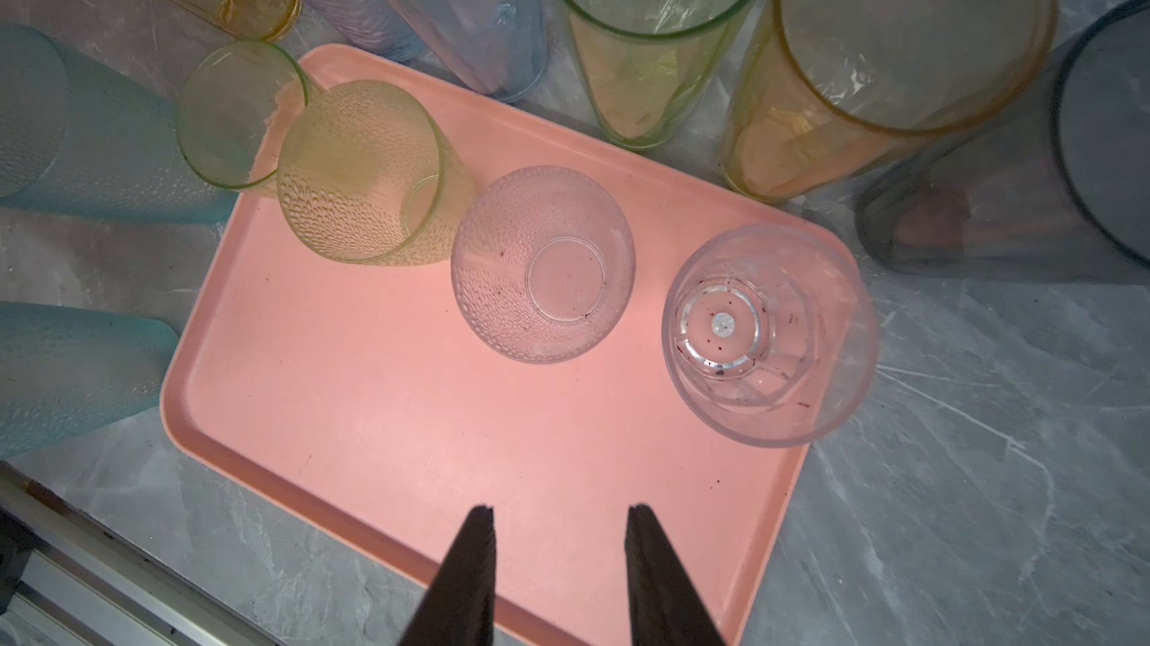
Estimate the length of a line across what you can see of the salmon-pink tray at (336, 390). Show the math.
True size ~ 38.7 cm
Edges: (215, 257), (793, 487)
Size in the image = sqrt((793 - 215)**2 + (487 - 257)**2) = 622 px
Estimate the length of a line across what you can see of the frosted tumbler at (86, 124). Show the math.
True size ~ 7.2 cm
Edges: (75, 214), (94, 61)
Size in the image = sqrt((94 - 75)**2 + (214 - 61)**2) = 154 px
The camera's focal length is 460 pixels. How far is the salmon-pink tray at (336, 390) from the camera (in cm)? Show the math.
Depth = focal length * true size / size in the image = 460 * 38.7 / 622 = 28.6 cm
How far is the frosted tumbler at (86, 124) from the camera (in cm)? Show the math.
Depth = focal length * true size / size in the image = 460 * 7.2 / 154 = 21.5 cm
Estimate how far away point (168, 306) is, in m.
0.32
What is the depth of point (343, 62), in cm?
31.0
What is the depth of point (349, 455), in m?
0.29
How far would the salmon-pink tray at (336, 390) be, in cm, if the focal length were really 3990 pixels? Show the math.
Depth = focal length * true size / size in the image = 3990 * 38.7 / 622 = 248.3 cm
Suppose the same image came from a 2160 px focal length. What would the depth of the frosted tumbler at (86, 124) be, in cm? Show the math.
Depth = focal length * true size / size in the image = 2160 * 7.2 / 154 = 101.0 cm
